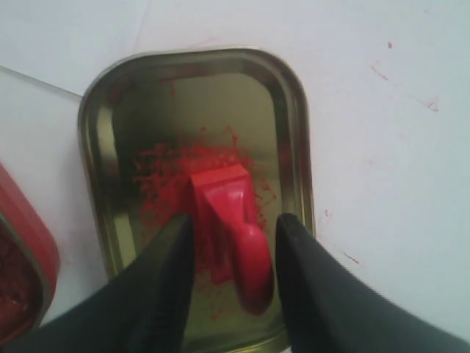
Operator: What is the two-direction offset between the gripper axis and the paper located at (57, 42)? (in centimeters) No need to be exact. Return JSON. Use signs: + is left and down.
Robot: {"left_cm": 6, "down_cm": -7}
